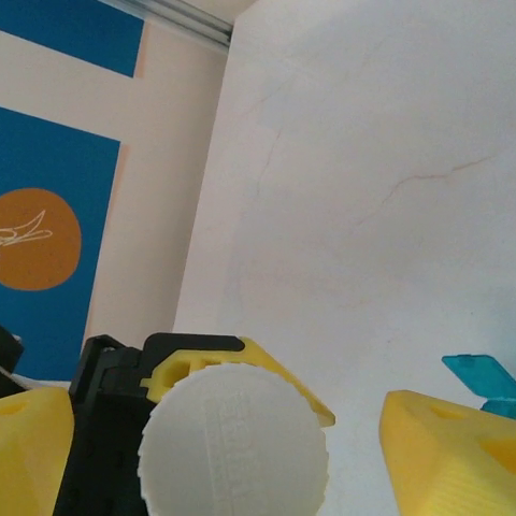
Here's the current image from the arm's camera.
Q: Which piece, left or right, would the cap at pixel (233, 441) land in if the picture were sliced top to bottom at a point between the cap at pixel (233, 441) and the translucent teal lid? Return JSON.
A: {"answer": "left"}
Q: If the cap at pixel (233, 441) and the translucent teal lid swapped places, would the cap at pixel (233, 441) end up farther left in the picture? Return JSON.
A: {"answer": "no"}
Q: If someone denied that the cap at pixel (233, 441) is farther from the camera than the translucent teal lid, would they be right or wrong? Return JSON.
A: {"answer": "right"}
